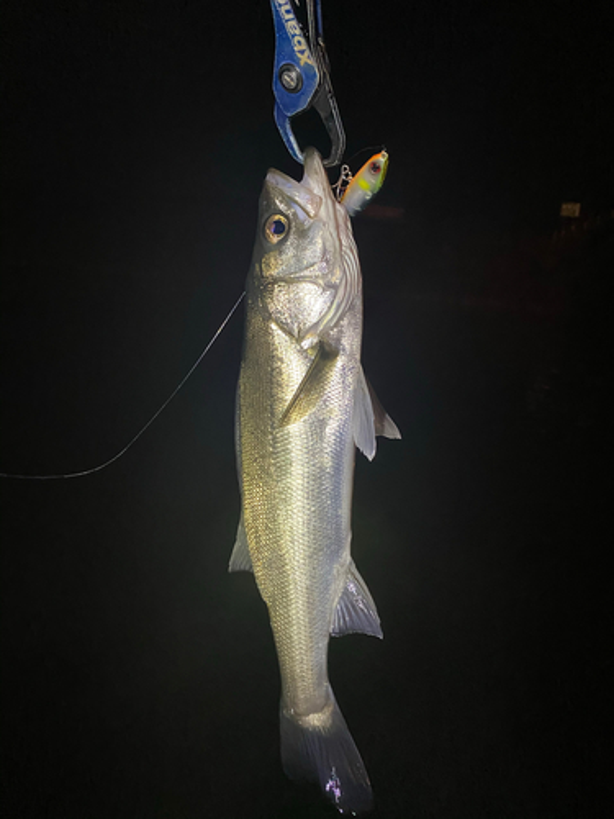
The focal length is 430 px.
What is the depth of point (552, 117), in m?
0.416
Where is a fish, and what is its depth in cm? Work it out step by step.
Pixel: (308, 462)
Endpoints: (308, 153), (343, 811)
Size in pixels = √((343 - 308)² + (811 - 153)²) = 659 px
Real size ≈ 44.2 cm
Distance from the camera = focal length · real size / size in pixels = 430 · 44.2 / 659 = 28.8 cm
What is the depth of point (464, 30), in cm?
40.2
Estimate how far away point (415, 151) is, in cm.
41.7
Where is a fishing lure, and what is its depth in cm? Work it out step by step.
Pixel: (364, 184)
Endpoints: (346, 210), (387, 153)
Size in pixels = √((387 - 346)² + (210 - 153)²) = 70 px
Real size ≈ 4.6 cm
Distance from the camera = focal length · real size / size in pixels = 430 · 4.6 / 70 = 28.3 cm
